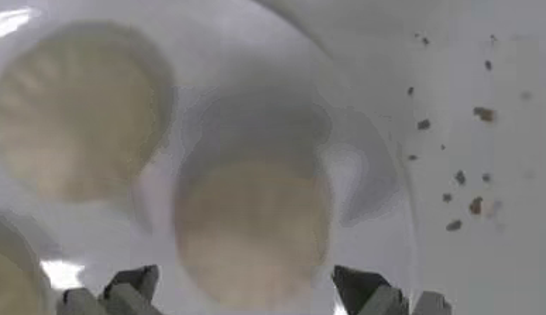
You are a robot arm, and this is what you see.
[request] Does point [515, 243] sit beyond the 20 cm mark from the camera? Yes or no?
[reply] Yes
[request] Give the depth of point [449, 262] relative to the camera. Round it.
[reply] Approximately 30 cm
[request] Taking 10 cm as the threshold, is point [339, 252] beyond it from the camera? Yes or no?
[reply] Yes
